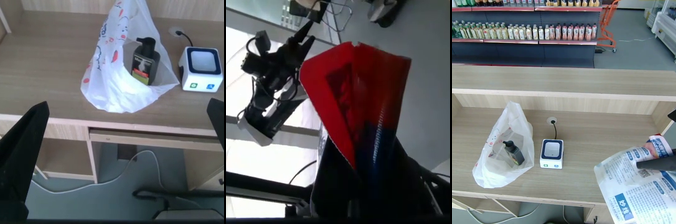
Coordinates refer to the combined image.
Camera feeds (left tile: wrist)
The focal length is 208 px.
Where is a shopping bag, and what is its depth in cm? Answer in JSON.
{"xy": [114, 74], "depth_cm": 45.1}
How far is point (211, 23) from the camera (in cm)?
76.6
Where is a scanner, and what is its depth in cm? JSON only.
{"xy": [201, 68], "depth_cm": 54.6}
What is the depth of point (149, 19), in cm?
59.7
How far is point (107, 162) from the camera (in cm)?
119.7
